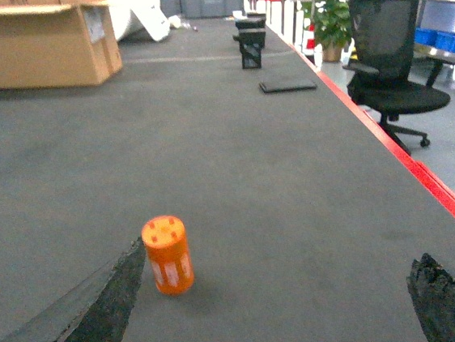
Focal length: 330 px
Query: Edge to edge, how wide is the orange cap?
Result: ~4.1 cm
